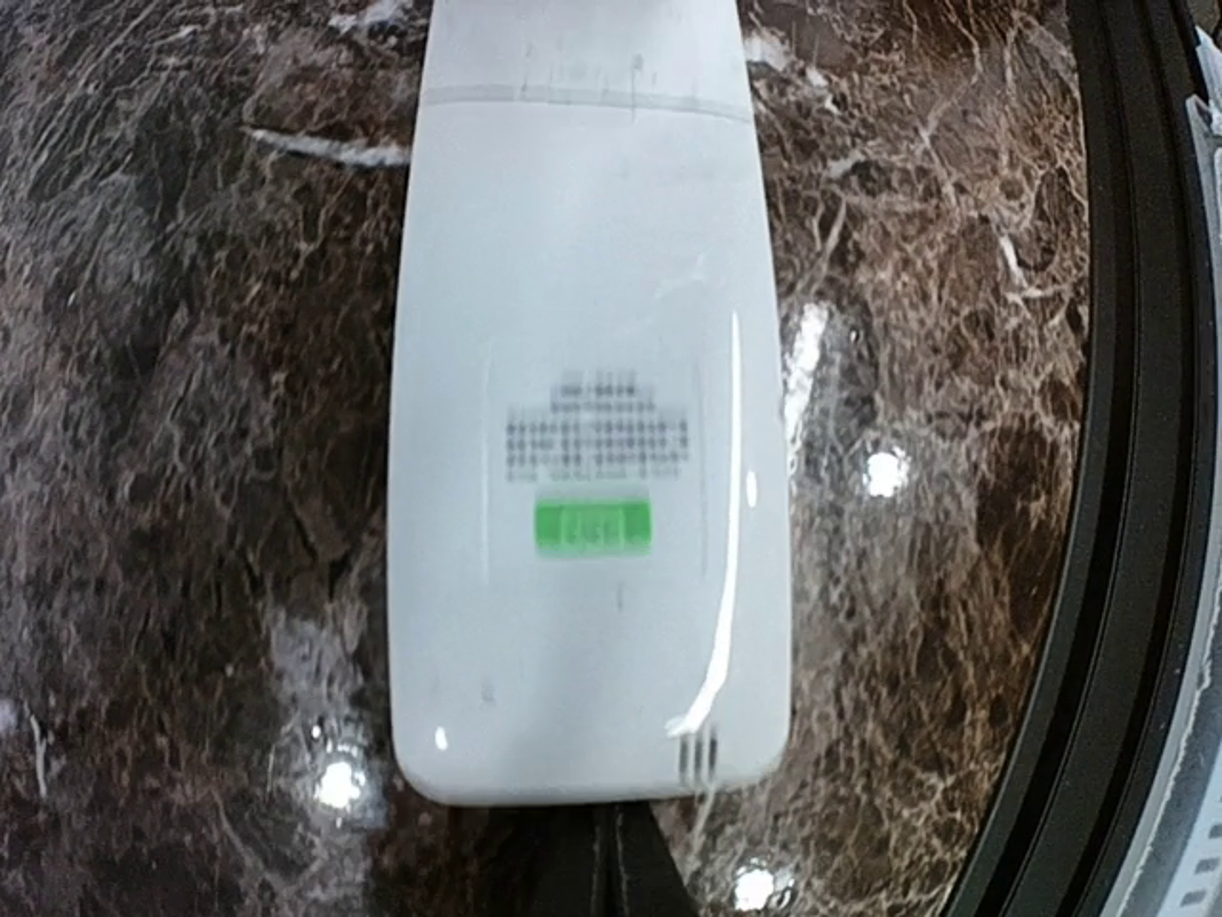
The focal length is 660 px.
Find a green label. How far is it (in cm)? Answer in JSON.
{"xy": [575, 530], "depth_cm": 8.2}
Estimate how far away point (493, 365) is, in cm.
8.4
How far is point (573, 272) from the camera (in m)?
0.087
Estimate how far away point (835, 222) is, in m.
0.112
